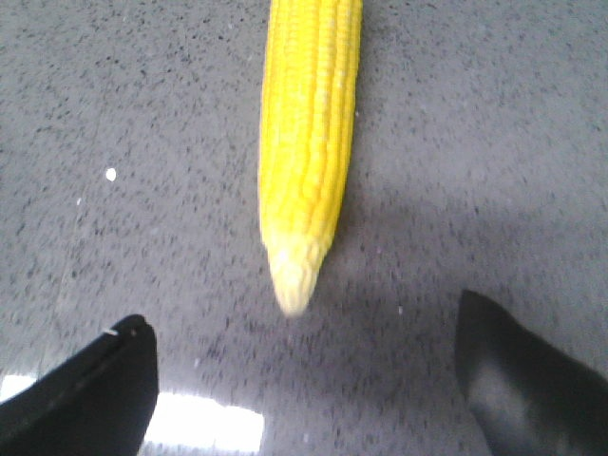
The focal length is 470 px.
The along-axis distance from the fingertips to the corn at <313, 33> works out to 14.9 cm.
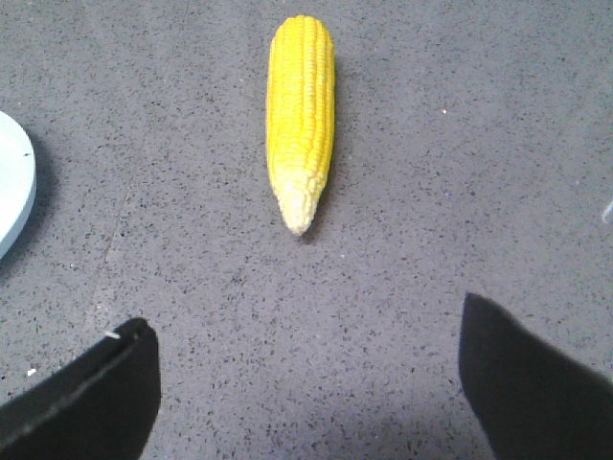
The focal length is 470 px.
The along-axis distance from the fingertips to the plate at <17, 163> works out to 22.4 cm.
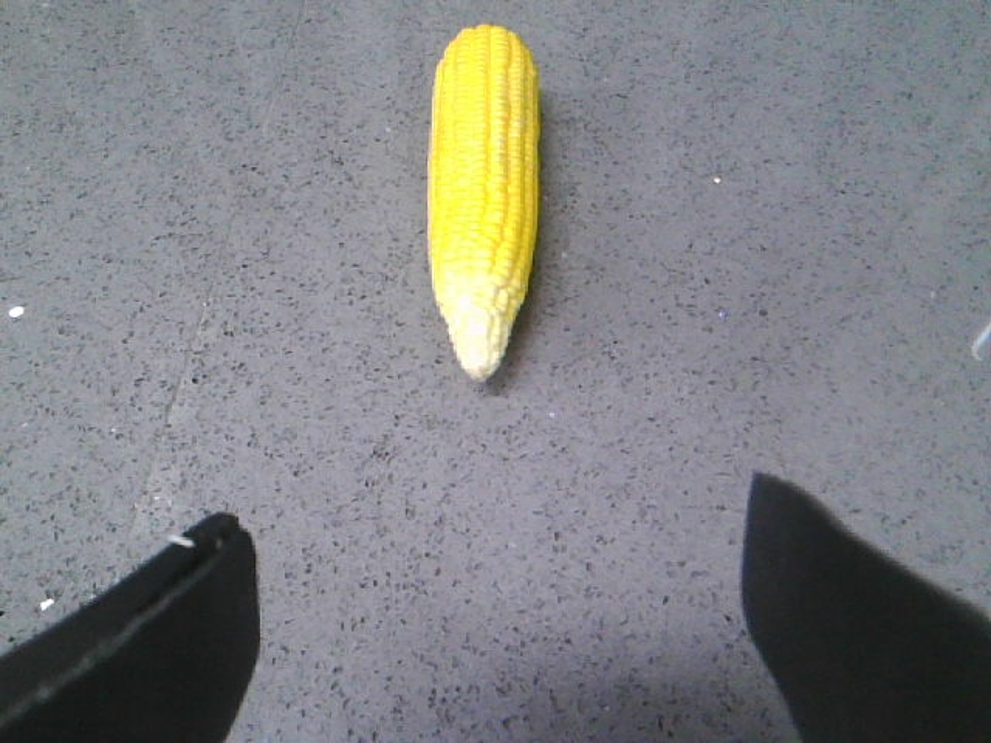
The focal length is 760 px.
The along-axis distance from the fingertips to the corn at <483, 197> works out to 20.7 cm.
